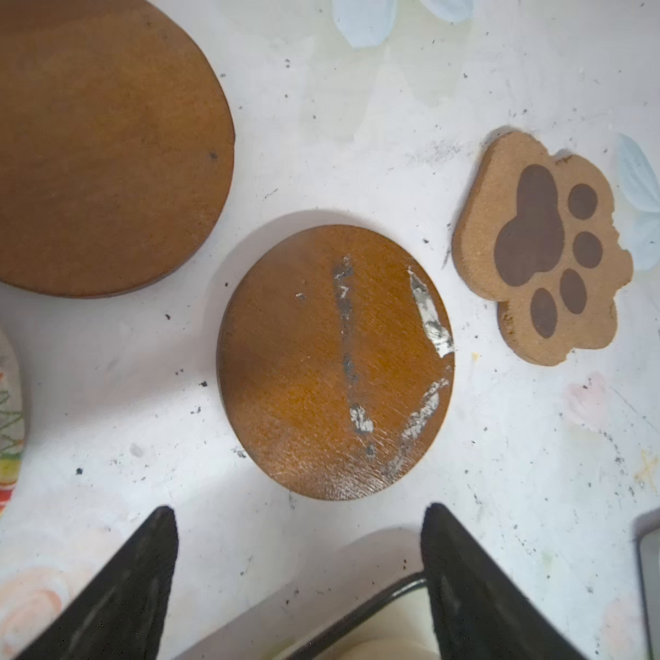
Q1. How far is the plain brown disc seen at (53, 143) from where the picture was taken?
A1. 12.8cm

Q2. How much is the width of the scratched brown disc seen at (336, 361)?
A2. 10.9cm

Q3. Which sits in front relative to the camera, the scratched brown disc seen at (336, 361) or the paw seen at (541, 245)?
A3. the scratched brown disc

